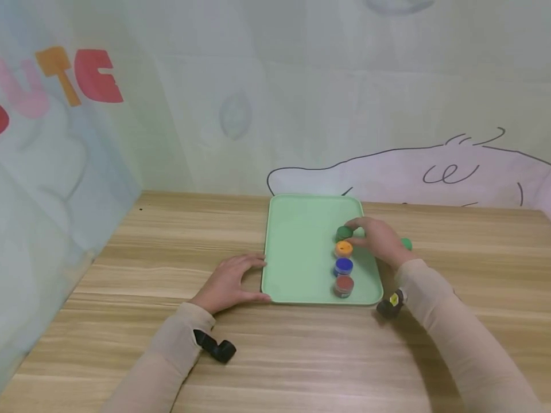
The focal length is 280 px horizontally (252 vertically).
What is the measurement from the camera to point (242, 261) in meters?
0.495

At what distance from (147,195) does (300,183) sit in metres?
0.367

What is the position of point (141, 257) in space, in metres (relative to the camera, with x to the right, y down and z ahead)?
(-0.263, 0.111, 0.565)

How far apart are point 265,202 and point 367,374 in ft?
1.410

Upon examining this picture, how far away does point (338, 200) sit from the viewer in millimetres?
685

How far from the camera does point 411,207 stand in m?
0.676

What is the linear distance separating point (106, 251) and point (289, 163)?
427 mm

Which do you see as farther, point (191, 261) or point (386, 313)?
point (191, 261)

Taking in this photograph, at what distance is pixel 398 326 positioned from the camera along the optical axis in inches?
18.00

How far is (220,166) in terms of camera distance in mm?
645

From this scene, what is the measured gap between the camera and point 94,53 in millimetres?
487

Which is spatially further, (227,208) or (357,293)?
(227,208)

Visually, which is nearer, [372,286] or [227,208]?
[372,286]

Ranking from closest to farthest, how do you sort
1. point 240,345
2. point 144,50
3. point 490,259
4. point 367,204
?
point 240,345
point 144,50
point 490,259
point 367,204

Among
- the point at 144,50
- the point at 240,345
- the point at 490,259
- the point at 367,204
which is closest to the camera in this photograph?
the point at 240,345

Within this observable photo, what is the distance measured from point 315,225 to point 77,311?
466 mm

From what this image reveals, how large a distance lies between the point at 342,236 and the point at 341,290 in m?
0.128

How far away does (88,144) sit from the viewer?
51.5 centimetres

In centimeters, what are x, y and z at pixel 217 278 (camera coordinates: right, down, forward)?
(-9.5, 13.1, 46.7)

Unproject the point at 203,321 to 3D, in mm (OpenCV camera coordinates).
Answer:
(-107, 192, 424)

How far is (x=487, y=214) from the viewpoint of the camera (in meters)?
0.644

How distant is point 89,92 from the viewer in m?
0.525

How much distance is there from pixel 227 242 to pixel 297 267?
16.4cm
